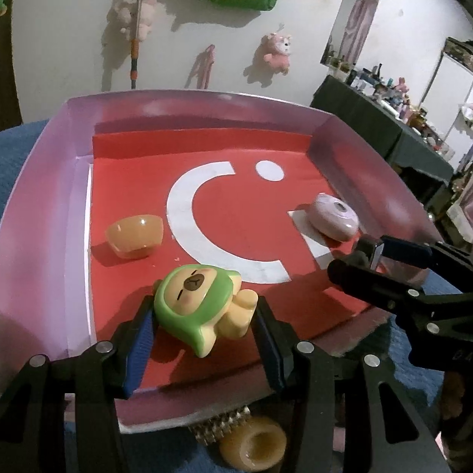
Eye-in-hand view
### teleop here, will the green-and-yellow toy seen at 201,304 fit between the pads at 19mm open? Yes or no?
no

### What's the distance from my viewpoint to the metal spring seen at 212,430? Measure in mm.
approx. 84mm

